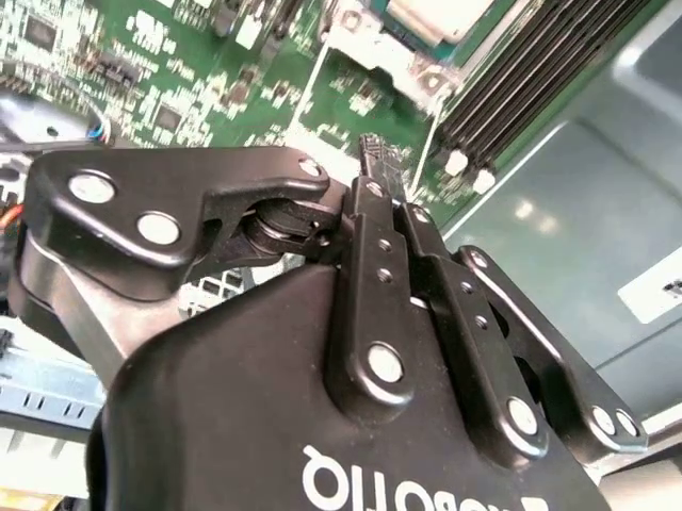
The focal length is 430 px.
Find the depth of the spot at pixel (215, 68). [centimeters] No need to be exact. 19 centimeters.
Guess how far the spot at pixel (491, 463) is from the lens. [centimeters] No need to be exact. 7 centimeters.
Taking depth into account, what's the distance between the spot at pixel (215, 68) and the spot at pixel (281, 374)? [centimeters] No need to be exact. 17 centimeters.
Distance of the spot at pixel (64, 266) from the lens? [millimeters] 69 millimeters.
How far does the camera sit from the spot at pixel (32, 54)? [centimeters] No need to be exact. 18 centimeters.
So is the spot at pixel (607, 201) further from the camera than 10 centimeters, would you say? Yes.
